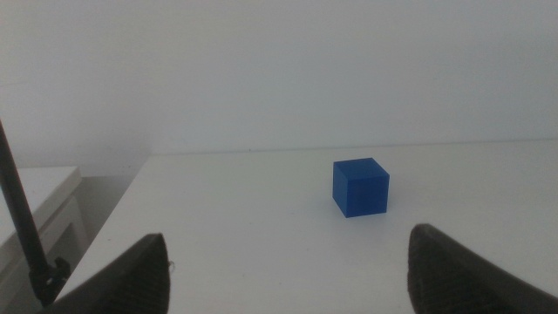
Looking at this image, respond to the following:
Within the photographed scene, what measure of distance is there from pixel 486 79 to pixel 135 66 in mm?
530

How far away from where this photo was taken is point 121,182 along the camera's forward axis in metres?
0.672

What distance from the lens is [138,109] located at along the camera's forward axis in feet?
2.028

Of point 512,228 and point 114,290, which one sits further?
point 512,228

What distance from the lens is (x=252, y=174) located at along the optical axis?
579mm

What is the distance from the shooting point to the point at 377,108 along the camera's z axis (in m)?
0.624

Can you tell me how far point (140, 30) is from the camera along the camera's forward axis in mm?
567

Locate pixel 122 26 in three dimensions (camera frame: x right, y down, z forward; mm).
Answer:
(-222, -186, 565)

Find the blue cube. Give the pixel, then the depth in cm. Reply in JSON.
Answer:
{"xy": [359, 187], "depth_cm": 44.9}

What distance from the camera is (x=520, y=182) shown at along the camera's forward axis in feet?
1.721

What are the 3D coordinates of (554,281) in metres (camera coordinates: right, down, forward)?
(0.249, 0.112, 0.357)

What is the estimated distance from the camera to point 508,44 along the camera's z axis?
586 millimetres

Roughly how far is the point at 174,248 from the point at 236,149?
25.2cm

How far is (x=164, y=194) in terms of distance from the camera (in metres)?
0.536

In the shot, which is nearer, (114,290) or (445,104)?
(114,290)

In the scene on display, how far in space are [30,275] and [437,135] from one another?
0.593 m

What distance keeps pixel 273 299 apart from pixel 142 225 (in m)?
0.199

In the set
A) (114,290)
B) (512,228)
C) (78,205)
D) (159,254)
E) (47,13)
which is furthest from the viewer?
(78,205)
